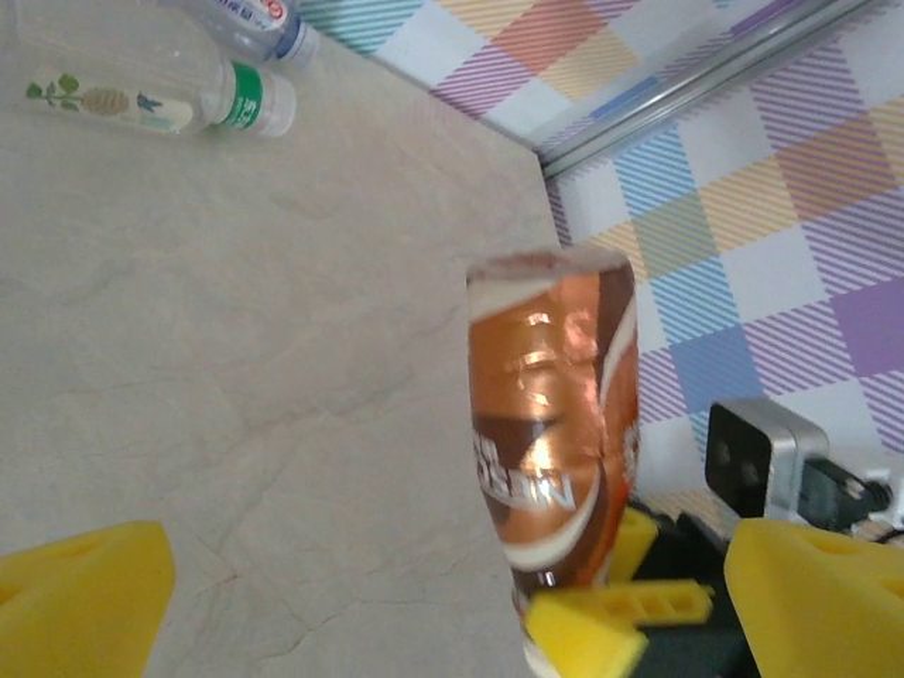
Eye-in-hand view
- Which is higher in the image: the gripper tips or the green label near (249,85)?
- the green label near (249,85)
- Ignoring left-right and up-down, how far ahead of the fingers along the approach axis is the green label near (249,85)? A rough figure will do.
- 31cm
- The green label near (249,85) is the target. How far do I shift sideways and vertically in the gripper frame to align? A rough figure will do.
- left: 12cm; up: 6cm
